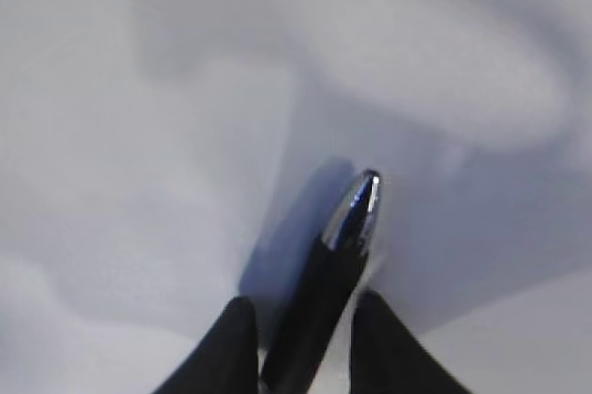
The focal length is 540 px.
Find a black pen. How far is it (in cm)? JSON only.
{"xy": [329, 280], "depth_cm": 10.2}
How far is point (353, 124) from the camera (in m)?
0.099
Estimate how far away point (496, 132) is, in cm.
9.7
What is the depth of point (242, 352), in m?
0.092
